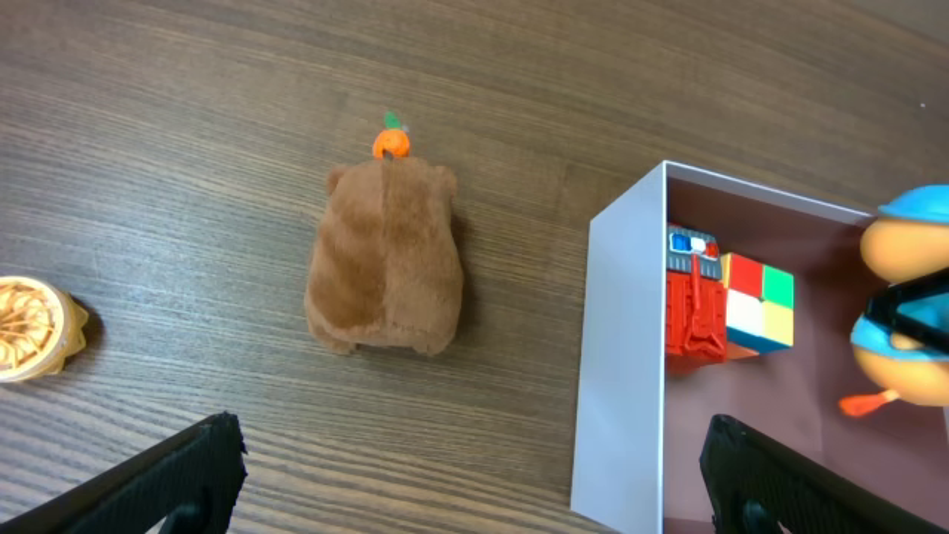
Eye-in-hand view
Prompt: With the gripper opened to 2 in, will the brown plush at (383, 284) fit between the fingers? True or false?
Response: False.

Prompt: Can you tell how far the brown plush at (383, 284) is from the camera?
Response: The camera is 21.7 cm from the brown plush at (383, 284).

